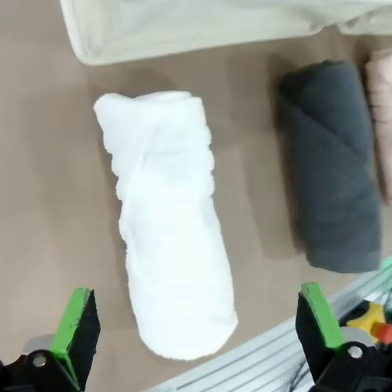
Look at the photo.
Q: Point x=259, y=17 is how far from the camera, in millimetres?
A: 267 mm
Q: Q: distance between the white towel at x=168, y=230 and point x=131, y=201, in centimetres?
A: 3.4 cm
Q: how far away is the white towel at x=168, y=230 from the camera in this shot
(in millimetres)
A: 253 mm
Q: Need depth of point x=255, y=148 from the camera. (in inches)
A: 14.2 in
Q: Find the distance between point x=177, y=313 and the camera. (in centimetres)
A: 26.1 cm
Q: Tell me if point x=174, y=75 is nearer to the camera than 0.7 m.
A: yep
